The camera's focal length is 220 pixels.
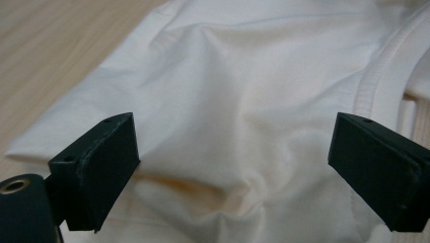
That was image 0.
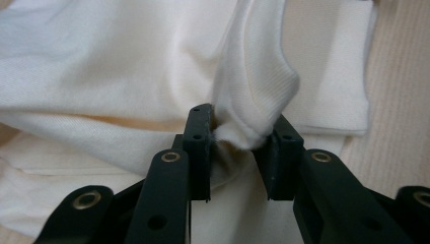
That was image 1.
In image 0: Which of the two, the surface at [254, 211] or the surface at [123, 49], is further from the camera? the surface at [123, 49]
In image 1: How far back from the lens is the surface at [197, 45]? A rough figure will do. 0.12 m
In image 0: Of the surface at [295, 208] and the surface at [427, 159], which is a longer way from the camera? the surface at [295, 208]
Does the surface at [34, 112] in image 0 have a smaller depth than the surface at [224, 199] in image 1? no
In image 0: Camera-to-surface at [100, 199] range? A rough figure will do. 0.07 m
